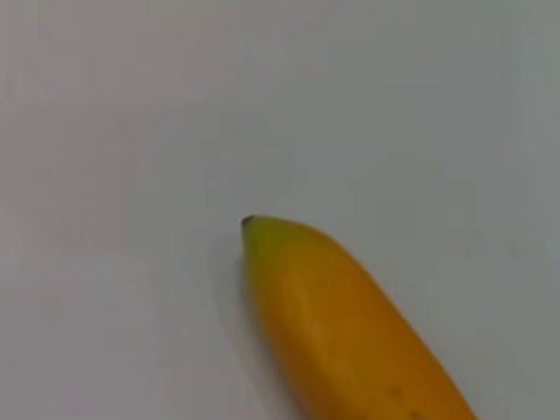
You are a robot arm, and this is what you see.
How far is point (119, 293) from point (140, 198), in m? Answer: 0.038 m
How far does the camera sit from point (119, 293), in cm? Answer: 23.1 cm
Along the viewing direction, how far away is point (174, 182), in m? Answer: 0.263 m
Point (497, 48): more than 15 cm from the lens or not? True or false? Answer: true
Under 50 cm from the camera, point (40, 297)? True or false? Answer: true
